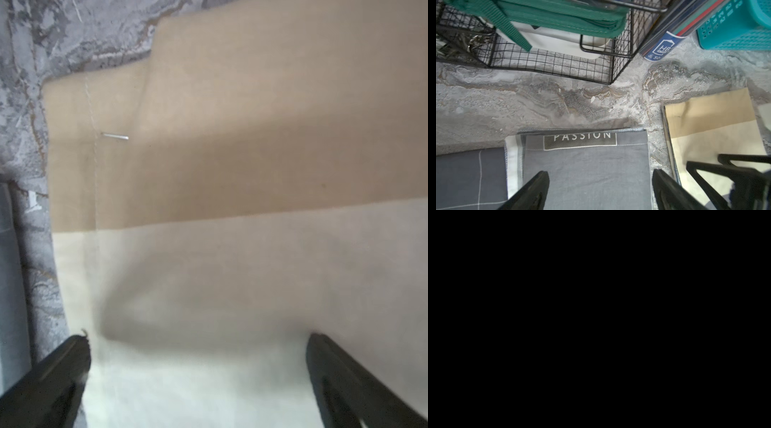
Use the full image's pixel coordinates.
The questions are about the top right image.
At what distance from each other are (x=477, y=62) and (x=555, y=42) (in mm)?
146

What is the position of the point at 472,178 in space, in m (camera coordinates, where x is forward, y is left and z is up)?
(0.167, 0.183, -0.096)

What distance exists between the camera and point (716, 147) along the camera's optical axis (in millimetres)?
238

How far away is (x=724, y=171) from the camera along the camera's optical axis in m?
0.148

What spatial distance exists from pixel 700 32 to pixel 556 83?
12.65 inches

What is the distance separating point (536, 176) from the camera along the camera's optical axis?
82 millimetres

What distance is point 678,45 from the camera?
0.258 m

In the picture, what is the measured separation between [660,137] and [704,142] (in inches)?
3.79

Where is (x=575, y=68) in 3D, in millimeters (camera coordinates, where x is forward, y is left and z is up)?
(209, 45, 64)

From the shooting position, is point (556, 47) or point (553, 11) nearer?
point (553, 11)

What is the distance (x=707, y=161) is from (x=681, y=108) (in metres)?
0.108

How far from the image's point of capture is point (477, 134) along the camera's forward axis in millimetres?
187

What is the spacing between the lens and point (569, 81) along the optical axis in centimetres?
21.6

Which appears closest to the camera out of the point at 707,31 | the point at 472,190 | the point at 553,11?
the point at 553,11

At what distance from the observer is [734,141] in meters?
0.245

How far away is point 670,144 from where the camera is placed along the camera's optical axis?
226mm

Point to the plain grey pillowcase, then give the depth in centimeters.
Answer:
(586, 160), 20.2 centimeters

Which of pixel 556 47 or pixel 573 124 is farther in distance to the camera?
pixel 573 124
